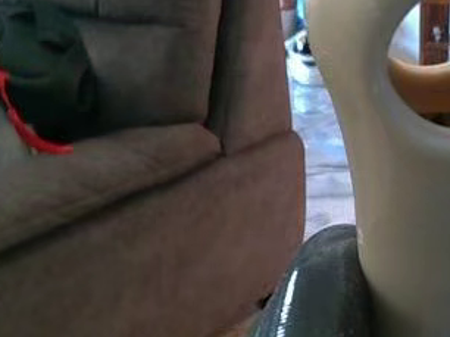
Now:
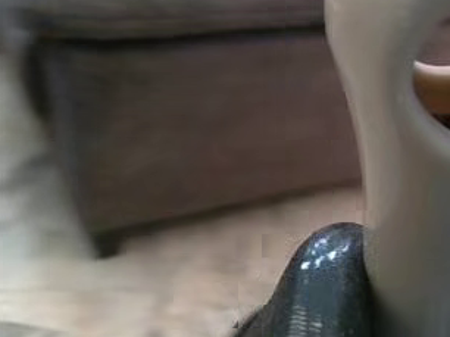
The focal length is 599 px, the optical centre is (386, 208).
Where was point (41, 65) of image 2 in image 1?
out of view
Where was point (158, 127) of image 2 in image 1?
out of view
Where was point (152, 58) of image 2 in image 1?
out of view
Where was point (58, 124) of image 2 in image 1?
out of view
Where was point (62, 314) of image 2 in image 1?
out of view
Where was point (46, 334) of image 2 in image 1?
out of view
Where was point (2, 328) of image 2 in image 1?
out of view
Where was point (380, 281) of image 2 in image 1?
on the gripper
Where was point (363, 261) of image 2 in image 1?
on the gripper
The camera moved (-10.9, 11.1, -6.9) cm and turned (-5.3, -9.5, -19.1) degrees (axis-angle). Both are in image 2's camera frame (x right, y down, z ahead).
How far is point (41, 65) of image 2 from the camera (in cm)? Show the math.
Match in image 1: out of view, so can't triangulate
Estimated depth ≈ 92.9 cm
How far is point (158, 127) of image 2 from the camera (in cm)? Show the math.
Match in image 1: out of view, so can't triangulate
Estimated depth ≈ 96.4 cm
